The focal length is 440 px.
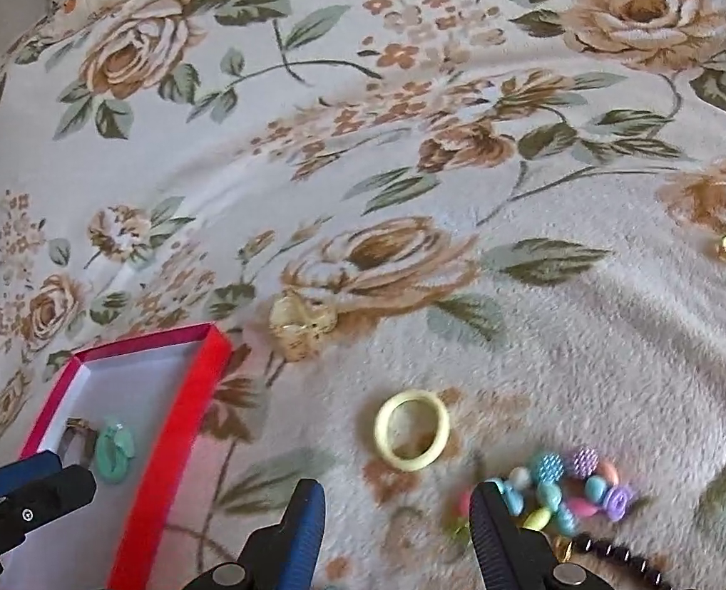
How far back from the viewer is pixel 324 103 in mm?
451

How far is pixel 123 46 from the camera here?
43.3 centimetres

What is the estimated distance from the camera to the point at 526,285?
0.736ft

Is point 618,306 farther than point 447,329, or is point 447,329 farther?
point 447,329

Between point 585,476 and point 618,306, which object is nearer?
point 585,476

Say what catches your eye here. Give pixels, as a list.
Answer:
- dark bead chain (625, 563)
- pastel bead bracelet (568, 485)
- yellow hair ring (413, 428)

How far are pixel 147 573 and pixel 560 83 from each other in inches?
20.53

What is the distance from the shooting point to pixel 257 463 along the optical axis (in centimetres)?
22.3

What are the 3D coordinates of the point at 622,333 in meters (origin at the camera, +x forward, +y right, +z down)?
(0.177, 0.119, 0.014)

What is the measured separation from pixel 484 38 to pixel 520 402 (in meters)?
0.388

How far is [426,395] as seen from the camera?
0.199m

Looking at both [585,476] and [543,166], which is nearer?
[585,476]

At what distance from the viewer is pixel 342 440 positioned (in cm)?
20.8

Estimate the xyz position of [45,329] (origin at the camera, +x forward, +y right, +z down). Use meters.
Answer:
(0.544, -0.485, 0.027)

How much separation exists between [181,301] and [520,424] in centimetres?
34.1

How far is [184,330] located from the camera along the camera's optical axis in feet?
1.046

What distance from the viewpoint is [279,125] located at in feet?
1.535

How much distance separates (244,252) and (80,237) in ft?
1.041
